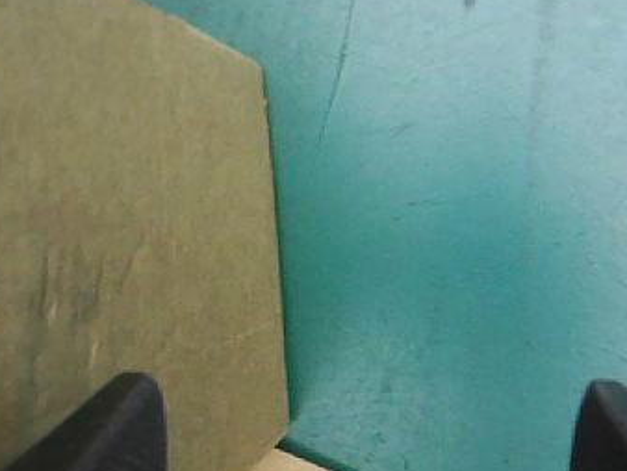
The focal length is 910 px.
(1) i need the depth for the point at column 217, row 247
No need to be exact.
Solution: ~8 inches
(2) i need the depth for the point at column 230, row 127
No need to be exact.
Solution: ~9 inches
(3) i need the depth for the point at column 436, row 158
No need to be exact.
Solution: ~10 inches
